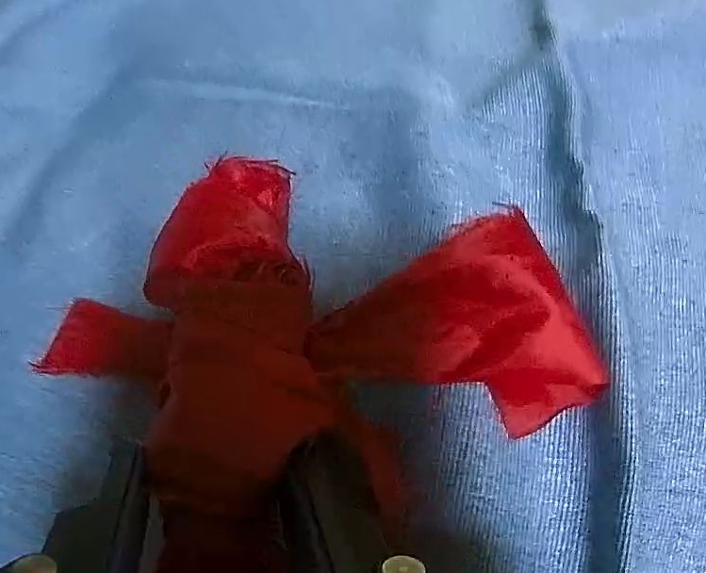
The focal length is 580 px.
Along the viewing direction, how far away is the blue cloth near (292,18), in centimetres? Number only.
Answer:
25.6
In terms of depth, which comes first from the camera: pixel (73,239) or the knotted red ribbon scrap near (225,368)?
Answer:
knotted red ribbon scrap near (225,368)
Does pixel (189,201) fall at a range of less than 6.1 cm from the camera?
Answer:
No
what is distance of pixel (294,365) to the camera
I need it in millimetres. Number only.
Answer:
119
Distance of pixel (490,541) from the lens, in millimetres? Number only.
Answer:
118
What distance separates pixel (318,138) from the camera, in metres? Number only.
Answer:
0.199
